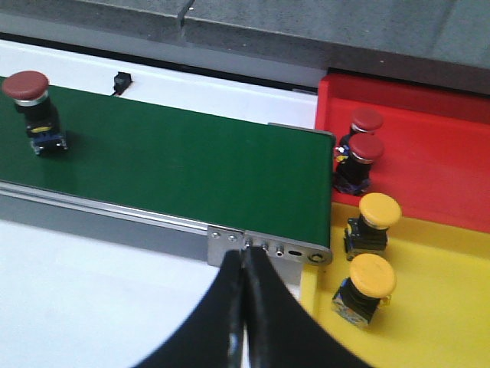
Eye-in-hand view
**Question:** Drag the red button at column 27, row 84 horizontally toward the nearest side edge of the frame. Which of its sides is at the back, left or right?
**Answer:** Right.

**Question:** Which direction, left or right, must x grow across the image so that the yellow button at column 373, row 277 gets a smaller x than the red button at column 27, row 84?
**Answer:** Left.

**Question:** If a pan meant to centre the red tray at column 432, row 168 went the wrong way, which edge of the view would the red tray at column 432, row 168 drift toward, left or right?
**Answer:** Right.

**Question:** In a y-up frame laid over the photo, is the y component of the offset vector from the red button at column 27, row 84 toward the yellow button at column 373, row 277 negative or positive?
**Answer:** Negative.

